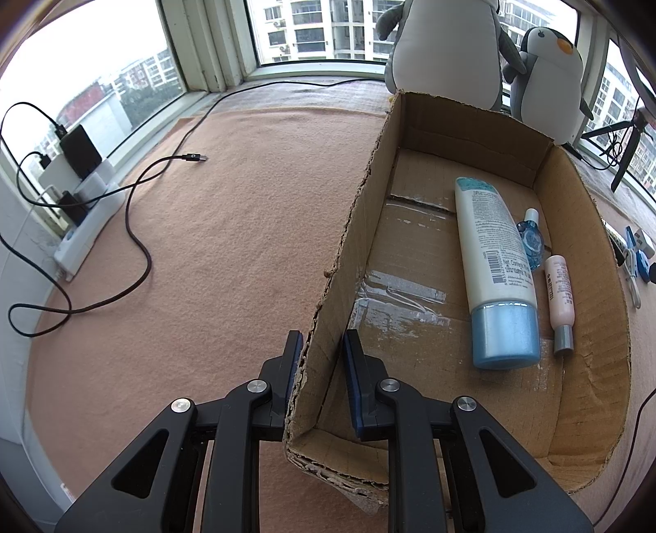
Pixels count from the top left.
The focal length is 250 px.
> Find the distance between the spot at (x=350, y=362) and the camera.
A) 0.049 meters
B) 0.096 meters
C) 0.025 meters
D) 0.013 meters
B
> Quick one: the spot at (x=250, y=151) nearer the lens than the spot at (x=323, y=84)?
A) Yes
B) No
A
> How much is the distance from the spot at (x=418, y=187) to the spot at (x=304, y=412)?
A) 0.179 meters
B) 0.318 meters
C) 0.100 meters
A
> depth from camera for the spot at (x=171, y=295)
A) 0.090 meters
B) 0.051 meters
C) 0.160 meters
C
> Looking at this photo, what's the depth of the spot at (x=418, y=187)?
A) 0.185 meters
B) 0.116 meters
A
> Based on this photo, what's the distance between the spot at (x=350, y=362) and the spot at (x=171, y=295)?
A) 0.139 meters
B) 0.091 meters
A
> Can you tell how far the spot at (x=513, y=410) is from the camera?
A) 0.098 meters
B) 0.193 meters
A
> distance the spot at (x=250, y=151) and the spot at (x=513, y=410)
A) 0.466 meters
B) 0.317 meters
B
